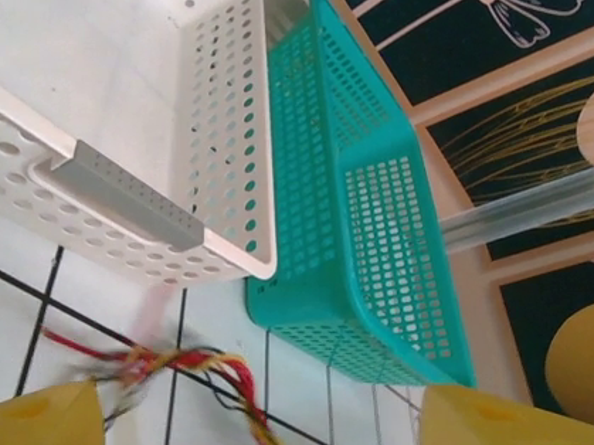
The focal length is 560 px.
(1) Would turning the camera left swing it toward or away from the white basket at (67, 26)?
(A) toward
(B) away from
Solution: (A)
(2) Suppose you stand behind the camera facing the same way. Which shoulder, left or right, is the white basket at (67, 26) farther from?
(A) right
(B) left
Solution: (A)
